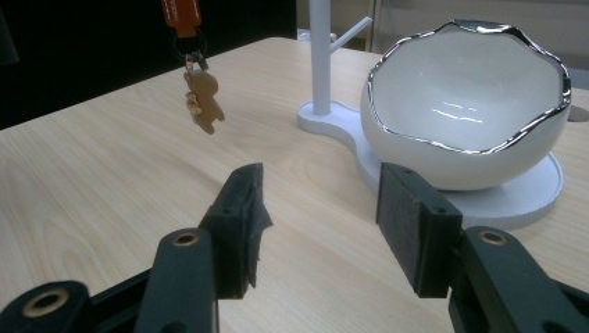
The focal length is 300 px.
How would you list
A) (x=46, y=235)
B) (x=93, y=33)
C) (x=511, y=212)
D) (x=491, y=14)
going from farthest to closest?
(x=491, y=14)
(x=93, y=33)
(x=46, y=235)
(x=511, y=212)

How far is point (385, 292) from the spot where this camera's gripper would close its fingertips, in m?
0.114

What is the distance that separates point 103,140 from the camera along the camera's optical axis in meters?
0.353

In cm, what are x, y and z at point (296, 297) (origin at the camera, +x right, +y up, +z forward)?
(0.2, -8.2, 18.8)

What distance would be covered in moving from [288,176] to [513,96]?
7.60 inches

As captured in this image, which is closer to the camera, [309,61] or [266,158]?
[266,158]

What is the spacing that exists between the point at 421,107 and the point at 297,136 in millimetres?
130

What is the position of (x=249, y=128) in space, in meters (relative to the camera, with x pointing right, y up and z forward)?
(-0.053, 0.045, 0.357)

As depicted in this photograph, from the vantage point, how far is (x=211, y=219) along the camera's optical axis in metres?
0.071

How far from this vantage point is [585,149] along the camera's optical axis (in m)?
0.289

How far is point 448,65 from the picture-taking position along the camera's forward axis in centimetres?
25.5

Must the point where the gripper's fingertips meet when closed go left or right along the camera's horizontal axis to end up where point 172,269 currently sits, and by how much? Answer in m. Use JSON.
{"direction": "left", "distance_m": 0.032}

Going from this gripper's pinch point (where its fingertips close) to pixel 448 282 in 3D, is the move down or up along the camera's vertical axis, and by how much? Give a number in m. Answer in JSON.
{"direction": "down", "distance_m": 0.023}

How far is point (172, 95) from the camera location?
447 mm

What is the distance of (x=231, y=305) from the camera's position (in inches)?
7.32

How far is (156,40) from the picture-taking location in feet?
1.938

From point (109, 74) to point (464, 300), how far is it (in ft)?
2.133

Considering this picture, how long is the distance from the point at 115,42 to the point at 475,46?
573 millimetres

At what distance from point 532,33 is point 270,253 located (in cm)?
153.5

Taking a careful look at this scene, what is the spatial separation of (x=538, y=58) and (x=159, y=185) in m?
0.317

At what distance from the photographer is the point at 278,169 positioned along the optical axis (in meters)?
0.291

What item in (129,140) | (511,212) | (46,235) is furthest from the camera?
(129,140)

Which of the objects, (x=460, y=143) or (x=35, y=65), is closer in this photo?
(x=460, y=143)

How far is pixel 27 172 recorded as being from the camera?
30.9 centimetres

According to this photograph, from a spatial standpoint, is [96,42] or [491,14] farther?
[491,14]

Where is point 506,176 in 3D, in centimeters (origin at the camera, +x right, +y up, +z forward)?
(13.8, -0.7, 19.5)

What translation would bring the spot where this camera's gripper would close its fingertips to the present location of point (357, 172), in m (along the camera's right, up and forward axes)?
(0.050, 0.000, 0.168)
